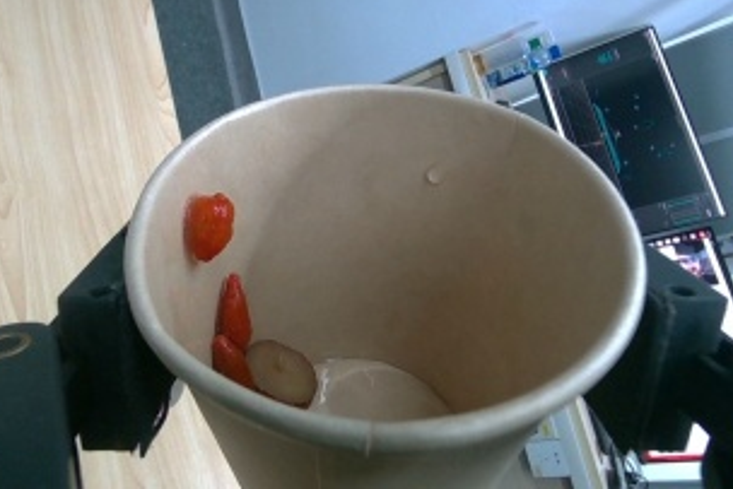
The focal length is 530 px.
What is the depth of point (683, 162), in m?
1.486
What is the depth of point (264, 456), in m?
0.061
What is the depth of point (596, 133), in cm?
159.9
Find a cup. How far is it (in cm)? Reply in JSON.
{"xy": [432, 254], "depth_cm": 12.5}
